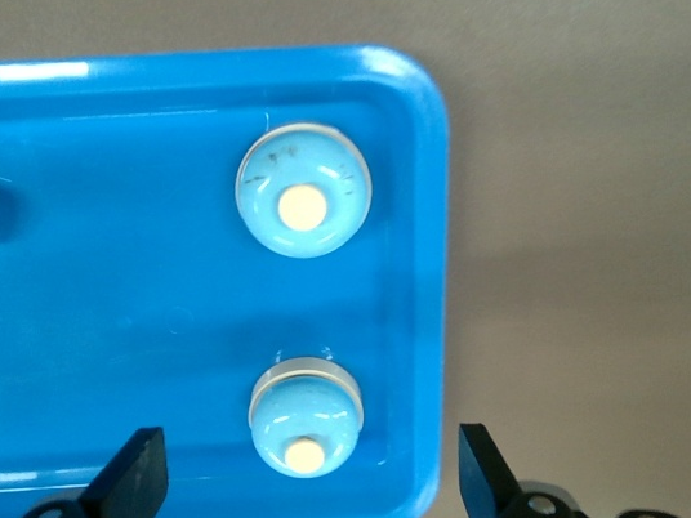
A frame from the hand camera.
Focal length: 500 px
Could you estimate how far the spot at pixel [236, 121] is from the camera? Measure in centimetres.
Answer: Maybe 23.5 centimetres.
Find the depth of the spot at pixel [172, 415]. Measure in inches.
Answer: It's 11.4 inches away.
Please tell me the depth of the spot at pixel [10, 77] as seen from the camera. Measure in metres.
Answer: 0.200 metres from the camera.
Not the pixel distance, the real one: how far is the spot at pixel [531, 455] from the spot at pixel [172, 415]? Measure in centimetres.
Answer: Just about 22.1 centimetres.
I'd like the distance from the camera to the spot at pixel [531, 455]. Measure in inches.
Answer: Somewhere near 12.3 inches.
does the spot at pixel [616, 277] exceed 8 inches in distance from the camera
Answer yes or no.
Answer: yes
